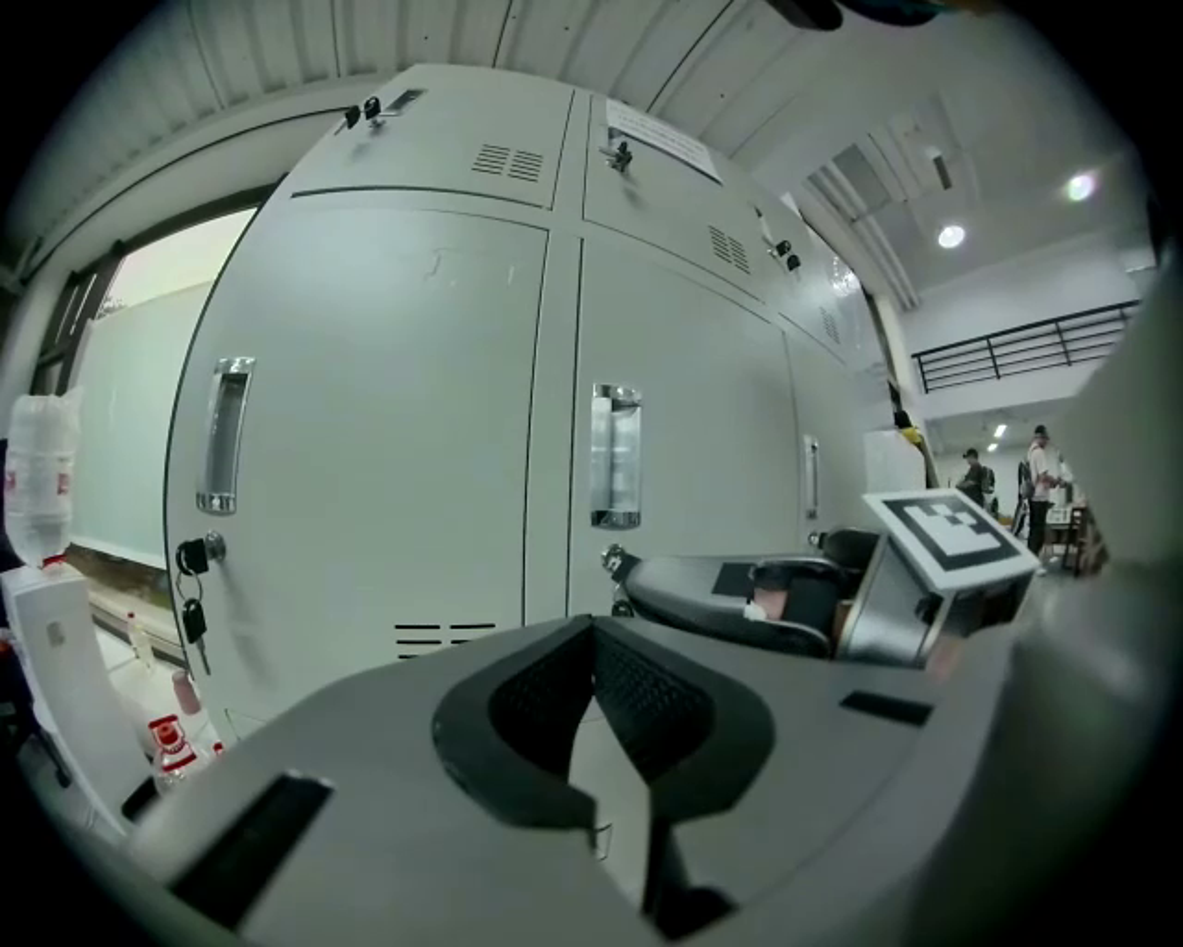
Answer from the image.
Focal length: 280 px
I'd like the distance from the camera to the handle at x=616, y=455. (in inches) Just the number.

8.3

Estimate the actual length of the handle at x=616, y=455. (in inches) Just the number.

4.4

